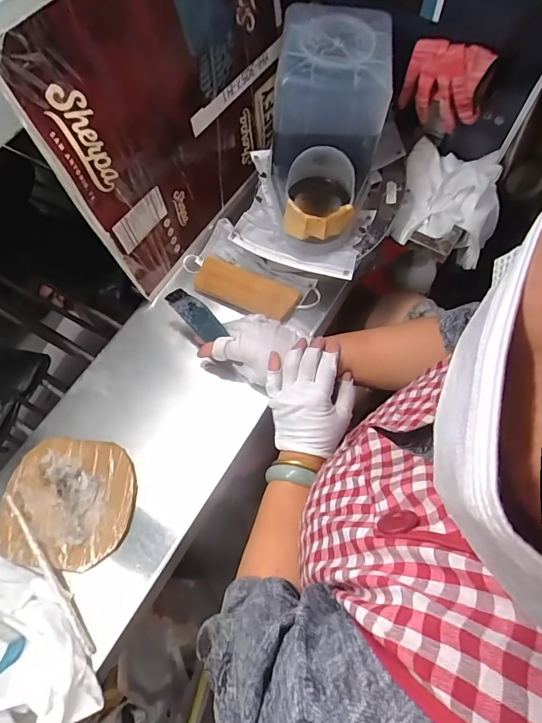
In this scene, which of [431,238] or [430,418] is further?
[431,238]

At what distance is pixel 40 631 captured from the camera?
0.425m

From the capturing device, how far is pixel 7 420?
55.7cm

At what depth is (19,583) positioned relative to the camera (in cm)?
43.8

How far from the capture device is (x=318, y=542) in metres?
0.300

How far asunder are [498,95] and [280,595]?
627mm

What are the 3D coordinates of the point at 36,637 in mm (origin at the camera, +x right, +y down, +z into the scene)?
(-239, 281, 423)

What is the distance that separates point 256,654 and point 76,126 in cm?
45.9

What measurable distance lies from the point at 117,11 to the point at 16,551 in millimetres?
555

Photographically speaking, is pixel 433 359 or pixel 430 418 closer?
pixel 430 418

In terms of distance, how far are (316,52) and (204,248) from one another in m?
0.284

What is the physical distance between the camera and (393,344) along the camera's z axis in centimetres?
49.9

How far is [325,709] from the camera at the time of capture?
0.604ft

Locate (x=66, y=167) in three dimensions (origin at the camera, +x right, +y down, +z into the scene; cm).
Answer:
(-19.9, -18.9, 40.4)

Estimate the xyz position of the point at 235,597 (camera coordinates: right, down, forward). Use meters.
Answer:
(-0.031, 0.208, 0.364)

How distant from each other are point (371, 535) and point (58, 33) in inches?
17.86

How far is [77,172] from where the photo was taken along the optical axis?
1.356ft

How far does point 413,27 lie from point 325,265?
31.3 centimetres

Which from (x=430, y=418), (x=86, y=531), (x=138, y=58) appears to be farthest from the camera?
(x=86, y=531)

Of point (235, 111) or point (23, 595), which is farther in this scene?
point (235, 111)

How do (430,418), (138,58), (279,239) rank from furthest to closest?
(279,239)
(138,58)
(430,418)

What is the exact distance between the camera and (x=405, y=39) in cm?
52.4

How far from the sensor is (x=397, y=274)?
2.667 feet
